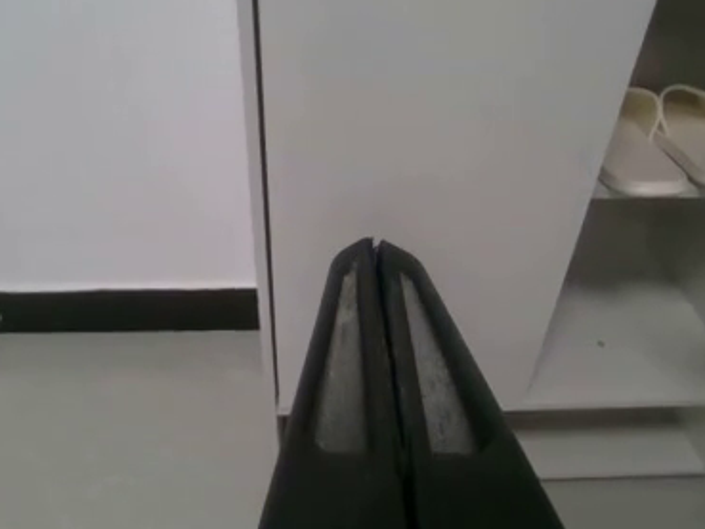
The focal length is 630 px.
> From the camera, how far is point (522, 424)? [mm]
Roughly 661 millimeters from the viewpoint.
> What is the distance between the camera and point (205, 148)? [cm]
Point (205, 148) sits about 61.1 centimeters away.
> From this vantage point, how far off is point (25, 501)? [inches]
I'd say 22.6 inches.
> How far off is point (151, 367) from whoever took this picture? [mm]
695 millimeters from the camera.
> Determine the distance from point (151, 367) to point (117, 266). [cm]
12.1 centimeters
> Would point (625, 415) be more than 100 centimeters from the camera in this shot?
No.
